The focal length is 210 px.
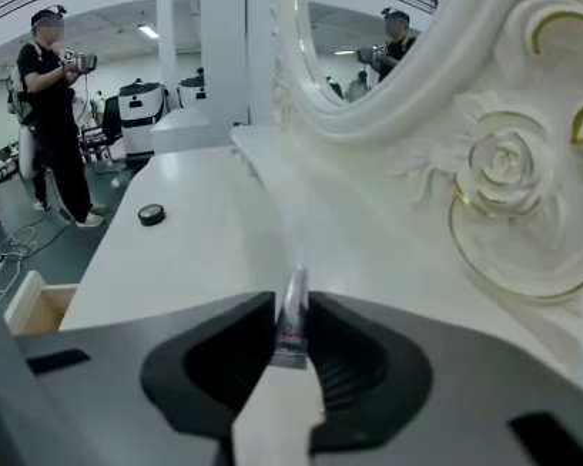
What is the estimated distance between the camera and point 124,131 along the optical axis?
6.825 ft

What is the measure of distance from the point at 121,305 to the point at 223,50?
1.27m

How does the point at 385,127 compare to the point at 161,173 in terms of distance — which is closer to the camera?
the point at 385,127

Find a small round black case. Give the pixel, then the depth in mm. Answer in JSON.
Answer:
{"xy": [150, 215], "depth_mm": 343}

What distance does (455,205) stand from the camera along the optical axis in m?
0.14

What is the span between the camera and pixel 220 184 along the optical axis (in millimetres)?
481

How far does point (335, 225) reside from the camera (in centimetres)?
21.5

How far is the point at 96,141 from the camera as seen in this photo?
7.130 ft

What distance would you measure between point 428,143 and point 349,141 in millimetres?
111

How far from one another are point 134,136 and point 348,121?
2971mm

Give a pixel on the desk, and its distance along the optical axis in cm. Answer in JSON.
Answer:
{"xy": [193, 258], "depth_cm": 29.9}

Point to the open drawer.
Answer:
(37, 307)

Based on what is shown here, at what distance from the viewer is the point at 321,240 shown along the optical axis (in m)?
0.20

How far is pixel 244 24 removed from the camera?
2.655 feet

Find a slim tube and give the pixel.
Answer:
(290,337)

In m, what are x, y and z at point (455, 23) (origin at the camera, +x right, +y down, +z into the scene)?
(0.113, -0.133, 0.078)

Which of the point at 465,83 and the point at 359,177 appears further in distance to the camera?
the point at 359,177

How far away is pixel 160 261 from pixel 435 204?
34.3 centimetres

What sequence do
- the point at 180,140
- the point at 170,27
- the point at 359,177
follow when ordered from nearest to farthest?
the point at 359,177
the point at 180,140
the point at 170,27

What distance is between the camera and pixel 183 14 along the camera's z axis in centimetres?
225.3

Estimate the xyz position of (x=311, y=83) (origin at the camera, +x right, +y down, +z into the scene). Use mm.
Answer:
(38, -279, 339)
